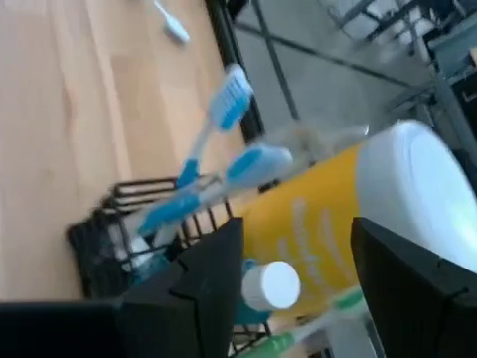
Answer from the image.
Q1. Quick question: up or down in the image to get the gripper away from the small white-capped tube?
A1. Up

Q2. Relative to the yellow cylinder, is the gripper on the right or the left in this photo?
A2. Left

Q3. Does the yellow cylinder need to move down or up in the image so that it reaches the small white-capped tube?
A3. Down

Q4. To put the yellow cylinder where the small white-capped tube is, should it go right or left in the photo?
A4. Left

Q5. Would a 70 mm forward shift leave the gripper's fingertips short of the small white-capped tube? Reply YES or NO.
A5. NO

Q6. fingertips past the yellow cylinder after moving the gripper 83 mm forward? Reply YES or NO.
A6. YES

